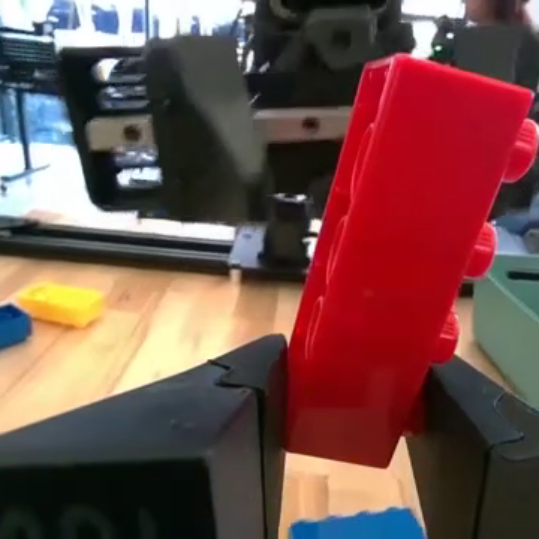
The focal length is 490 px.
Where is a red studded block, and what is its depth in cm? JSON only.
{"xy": [412, 225], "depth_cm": 7.8}
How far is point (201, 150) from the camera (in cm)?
14.6
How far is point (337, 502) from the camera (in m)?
0.282
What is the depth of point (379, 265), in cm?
8.0
